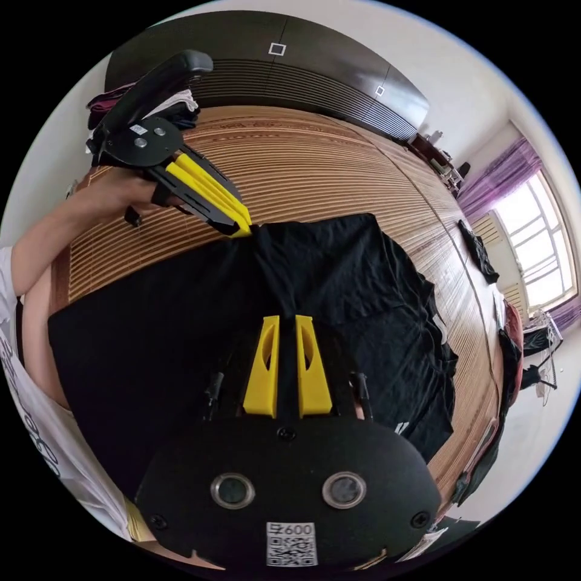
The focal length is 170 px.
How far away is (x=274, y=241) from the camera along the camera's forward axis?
1.031 feet

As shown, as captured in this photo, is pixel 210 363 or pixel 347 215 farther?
pixel 347 215

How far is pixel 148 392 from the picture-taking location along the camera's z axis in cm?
19.2

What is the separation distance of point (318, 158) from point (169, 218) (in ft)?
1.70

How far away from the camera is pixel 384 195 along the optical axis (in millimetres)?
513

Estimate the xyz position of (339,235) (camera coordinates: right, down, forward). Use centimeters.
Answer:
(12.0, -14.2, 36.8)

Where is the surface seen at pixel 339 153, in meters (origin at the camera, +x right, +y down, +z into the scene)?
(0.212, -0.587, 0.529)

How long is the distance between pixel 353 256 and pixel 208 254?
30.4cm

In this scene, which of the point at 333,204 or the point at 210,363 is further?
the point at 333,204

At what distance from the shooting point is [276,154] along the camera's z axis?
1.399ft

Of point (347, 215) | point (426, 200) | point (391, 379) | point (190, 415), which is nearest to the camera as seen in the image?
point (190, 415)

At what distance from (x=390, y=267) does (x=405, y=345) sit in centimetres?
19.7

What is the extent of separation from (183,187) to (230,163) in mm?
300

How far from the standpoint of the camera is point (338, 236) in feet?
1.20

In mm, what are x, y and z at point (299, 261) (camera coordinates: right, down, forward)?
(24, -68, 320)

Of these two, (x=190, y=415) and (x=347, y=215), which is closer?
(x=190, y=415)

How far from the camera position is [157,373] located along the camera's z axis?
0.21 metres

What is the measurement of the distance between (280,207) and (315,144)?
430mm

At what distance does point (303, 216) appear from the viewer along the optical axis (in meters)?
0.37

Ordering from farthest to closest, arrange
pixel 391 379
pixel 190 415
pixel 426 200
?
pixel 426 200
pixel 391 379
pixel 190 415

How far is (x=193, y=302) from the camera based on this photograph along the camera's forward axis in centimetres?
25.2

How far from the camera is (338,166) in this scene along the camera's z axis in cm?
48.9

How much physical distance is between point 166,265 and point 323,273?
297 millimetres
